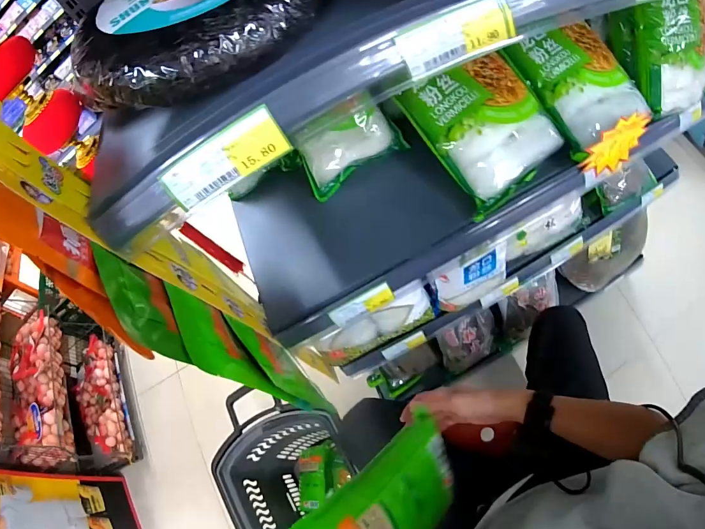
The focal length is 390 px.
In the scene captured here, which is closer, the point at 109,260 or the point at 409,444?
the point at 109,260

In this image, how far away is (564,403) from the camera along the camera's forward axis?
40.8cm

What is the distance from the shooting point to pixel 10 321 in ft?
5.06

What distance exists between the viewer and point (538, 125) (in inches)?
17.50

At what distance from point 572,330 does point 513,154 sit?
460mm

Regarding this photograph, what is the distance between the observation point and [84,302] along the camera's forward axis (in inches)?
8.46

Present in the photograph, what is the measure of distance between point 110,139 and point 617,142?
0.60m

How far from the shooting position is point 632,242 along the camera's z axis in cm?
92.4

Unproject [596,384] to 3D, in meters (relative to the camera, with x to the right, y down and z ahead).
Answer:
(0.482, 0.228, 0.637)

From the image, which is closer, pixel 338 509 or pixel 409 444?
pixel 338 509

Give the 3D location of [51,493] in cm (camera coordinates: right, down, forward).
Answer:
(-112.1, 82.9, 94.0)

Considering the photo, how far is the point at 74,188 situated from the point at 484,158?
0.43m

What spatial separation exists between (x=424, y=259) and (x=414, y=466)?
253mm

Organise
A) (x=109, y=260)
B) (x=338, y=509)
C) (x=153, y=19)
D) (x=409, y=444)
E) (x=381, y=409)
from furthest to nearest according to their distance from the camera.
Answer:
(x=381, y=409) → (x=409, y=444) → (x=338, y=509) → (x=109, y=260) → (x=153, y=19)

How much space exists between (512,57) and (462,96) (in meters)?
0.13

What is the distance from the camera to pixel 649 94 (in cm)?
41.8

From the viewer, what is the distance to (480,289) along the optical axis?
0.65 meters

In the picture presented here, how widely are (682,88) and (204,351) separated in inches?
28.54

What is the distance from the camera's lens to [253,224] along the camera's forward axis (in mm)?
590

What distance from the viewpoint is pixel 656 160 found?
0.65 metres

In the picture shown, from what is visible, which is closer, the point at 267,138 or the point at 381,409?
the point at 267,138

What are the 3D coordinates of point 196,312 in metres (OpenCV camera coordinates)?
(-0.137, 0.041, 0.324)

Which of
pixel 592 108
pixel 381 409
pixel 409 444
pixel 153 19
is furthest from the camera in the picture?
pixel 381 409
